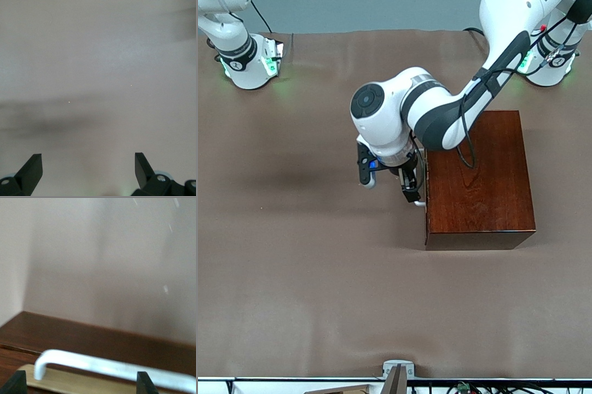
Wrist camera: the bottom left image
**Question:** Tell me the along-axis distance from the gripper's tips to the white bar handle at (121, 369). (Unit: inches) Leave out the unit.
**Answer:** 0.7

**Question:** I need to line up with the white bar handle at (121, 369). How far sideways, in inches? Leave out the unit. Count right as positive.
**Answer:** 1.5

